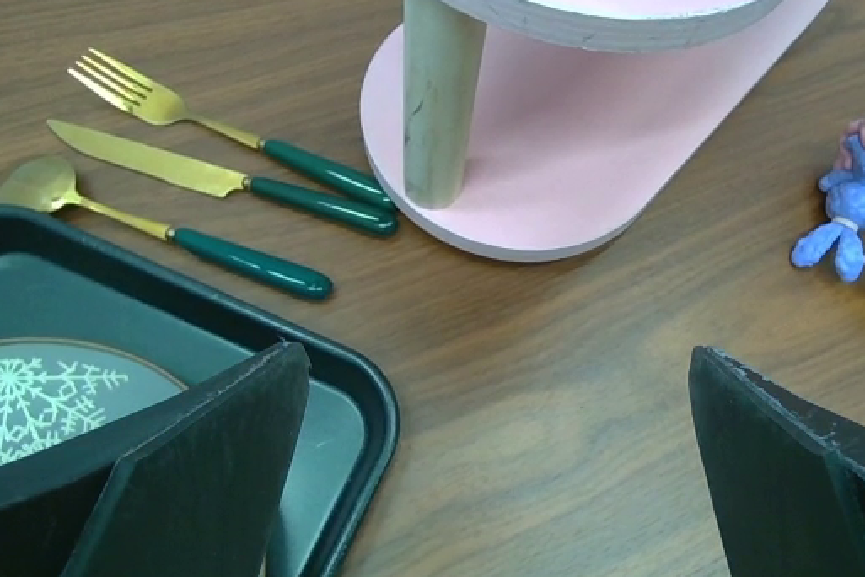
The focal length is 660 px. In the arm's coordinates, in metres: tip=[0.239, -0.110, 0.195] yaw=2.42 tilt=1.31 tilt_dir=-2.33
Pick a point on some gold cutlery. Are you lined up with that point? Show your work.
Gold cutlery: pixel (112, 80)
Where the gripper would land if lowered vertically: (459, 473)
Gap right in the image ≈ -0.206 m
Gap up in the image ≈ 0.208 m
Image right, in the arm's axes = (cos(yaw), sin(yaw)) = (cos(2.42), sin(2.42)) = (-0.751, 0.661)
Image up, in the arm's axes = (-sin(yaw), cos(yaw)) = (-0.661, -0.751)
Move = gap right × image right + gap up × image up = -0.206 × (-0.751, 0.661) + 0.208 × (-0.661, -0.751) = (0.017, -0.292) m
Goal = tip + move = (0.239, -0.110) + (0.017, -0.292) = (0.256, -0.402) m
Length of the move = √(0.017² + (-0.292)²) = 0.292 m
Lined up (within 0.02 m)? 0.292 ≥ 0.02, so no
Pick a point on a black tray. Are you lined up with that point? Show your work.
Black tray: pixel (56, 282)
Where the gripper would land if lowered vertically: (459, 473)
Gap right in the image ≈ -0.200 m
Gap up in the image ≈ 0.085 m
Image right, in the arm's axes = (cos(yaw), sin(yaw)) = (cos(2.42), sin(2.42)) = (-0.751, 0.661)
Image up, in the arm's axes = (-sin(yaw), cos(yaw)) = (-0.661, -0.751)
Move = gap right × image right + gap up × image up = -0.200 × (-0.751, 0.661) + 0.085 × (-0.661, -0.751) = (0.094, -0.196) m
Goal = tip + move = (0.239, -0.110) + (0.094, -0.196) = (0.333, -0.306) m
Length of the move = √(0.094² + (-0.196)²) = 0.217 m
Lined up (within 0.02 m)? 0.217 ≥ 0.02, so no
